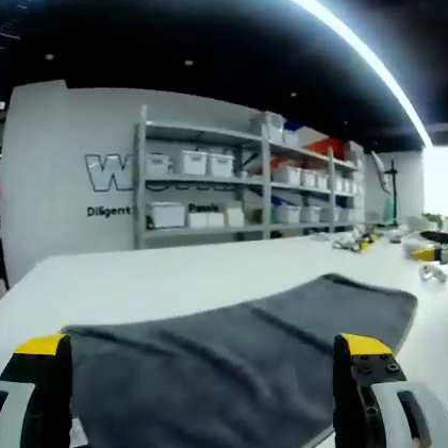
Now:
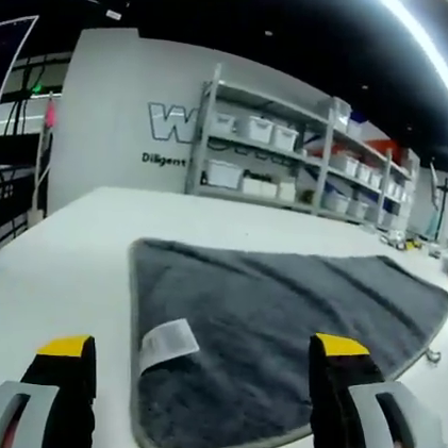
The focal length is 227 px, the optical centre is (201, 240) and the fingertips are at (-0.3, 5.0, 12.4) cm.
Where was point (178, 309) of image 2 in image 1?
[88, 402]
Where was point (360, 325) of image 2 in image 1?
[280, 387]
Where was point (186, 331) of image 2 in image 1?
[78, 428]
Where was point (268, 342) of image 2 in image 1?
[165, 427]
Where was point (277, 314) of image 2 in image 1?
[184, 395]
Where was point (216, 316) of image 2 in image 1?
[121, 408]
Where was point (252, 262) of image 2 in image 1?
[168, 334]
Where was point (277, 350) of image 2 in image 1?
[172, 435]
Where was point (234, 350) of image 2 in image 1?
[131, 438]
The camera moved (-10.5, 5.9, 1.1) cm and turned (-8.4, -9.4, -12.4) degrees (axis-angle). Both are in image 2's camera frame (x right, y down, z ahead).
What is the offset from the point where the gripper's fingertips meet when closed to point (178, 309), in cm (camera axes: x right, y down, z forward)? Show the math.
Same point in image 1: (88, 402)
Lens distortion: too large to triangulate
Depth ≈ 21.8 cm
Right of the camera ≈ -2.3 cm
Down from the camera ≈ 6.9 cm
From the fingertips = (right, down, depth) − fingertips = (-2.3, 6.9, 21.8) − (-0.3, 5.0, 12.4) = (-2.0, 1.9, 9.4) cm
Would the fingertips close on that exact spot? no
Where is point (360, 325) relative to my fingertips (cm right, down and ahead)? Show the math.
Same point in image 1: (280, 387)
Lens distortion: too large to triangulate
Depth ≈ 22.2 cm
Right of the camera ≈ 20.3 cm
Down from the camera ≈ 10.9 cm
From the fingertips = (right, down, depth) − fingertips = (20.3, 10.9, 22.2) − (-0.3, 5.0, 12.4) = (20.6, 5.9, 9.8) cm
Would the fingertips close on that exact spot? no
